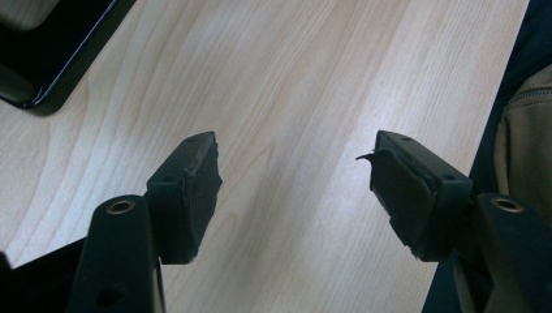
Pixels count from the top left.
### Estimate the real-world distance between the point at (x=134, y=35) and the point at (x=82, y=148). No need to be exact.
I get 3 inches.

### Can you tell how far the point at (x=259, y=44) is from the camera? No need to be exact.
That's 7 inches.

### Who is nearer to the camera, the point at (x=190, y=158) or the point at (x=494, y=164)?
The point at (x=190, y=158), it seems.

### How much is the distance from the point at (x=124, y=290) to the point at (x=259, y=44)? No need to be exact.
Estimated: 7 inches.

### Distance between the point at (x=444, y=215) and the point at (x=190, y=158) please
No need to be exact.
Roughly 3 inches.

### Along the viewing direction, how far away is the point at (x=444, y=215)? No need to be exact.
Somewhere near 3 inches.

